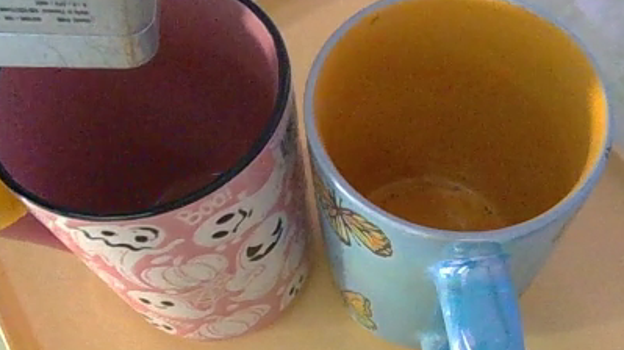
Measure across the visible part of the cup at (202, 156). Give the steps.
Physical size ≈ 7.4 cm
Endpoints: (58, 238), (292, 106)
Size in pixels = sqrt((292 - 58)^2 + (238 - 106)^2) = 269 px
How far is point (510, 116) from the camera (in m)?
0.216
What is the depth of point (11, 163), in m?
0.164
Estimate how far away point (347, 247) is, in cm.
18.5
